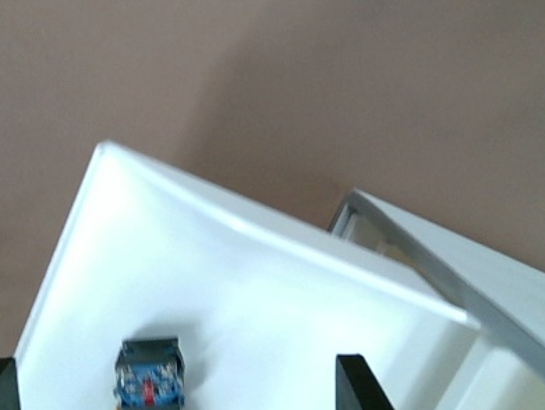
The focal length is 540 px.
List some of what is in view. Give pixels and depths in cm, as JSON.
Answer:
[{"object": "button", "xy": [149, 391], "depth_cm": 28.7}, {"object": "white drawer floor", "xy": [223, 267], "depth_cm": 30.5}]

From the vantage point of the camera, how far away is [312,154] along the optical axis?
442 millimetres

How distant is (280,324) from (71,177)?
8.43 inches

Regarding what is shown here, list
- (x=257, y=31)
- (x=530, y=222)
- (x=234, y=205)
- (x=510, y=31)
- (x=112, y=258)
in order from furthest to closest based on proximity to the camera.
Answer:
(x=530, y=222) > (x=510, y=31) > (x=257, y=31) > (x=112, y=258) > (x=234, y=205)

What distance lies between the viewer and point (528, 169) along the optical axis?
473 mm

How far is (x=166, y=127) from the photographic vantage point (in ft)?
1.38

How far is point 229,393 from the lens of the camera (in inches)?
12.88

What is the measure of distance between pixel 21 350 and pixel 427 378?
0.24 m

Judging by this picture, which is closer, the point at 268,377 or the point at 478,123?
the point at 268,377

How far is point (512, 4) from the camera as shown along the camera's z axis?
0.43 metres

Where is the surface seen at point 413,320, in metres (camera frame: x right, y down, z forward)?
(0.080, 0.066, 0.326)

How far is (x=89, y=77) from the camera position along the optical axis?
0.40 metres

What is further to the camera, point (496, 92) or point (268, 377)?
point (496, 92)

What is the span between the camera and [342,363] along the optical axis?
0.15 m

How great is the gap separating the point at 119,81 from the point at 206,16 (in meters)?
0.08

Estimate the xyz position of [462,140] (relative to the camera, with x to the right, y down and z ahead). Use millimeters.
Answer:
(153, -54, 457)

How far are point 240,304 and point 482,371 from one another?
131 millimetres

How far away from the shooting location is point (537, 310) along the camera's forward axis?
11.43 inches
